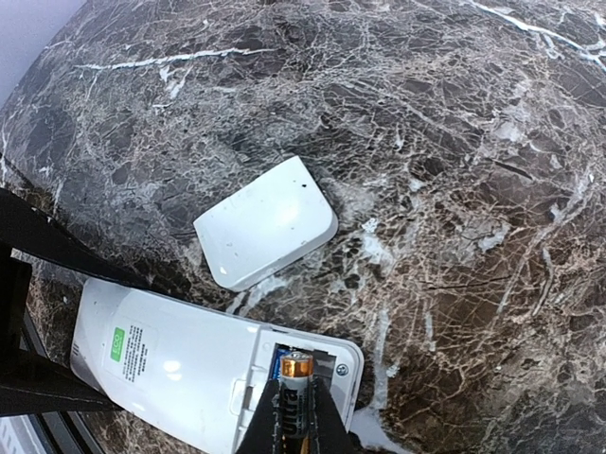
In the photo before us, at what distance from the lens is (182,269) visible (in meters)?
0.144

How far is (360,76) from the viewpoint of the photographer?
148 millimetres

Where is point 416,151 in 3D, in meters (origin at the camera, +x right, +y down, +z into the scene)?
(0.051, -0.032, 0.127)

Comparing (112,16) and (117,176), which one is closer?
(117,176)

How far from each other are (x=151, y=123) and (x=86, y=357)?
5.66 inches

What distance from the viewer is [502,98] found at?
121 millimetres

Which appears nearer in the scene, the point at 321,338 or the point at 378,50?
the point at 321,338

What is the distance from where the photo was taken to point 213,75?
0.184 m

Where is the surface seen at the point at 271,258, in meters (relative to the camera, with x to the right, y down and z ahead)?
(-0.009, 0.012, 0.121)

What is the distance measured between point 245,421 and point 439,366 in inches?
2.75

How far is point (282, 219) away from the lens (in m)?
0.124

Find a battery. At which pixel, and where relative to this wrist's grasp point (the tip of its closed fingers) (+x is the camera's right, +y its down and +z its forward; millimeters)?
(294, 370), offset (0, -11, -6)

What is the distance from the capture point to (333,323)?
0.380ft

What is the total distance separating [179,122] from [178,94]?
0.027 meters

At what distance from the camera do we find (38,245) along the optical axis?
10.3 centimetres

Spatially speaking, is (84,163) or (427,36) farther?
(84,163)

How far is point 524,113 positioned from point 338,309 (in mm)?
120

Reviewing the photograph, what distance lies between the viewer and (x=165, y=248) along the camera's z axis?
0.152 metres
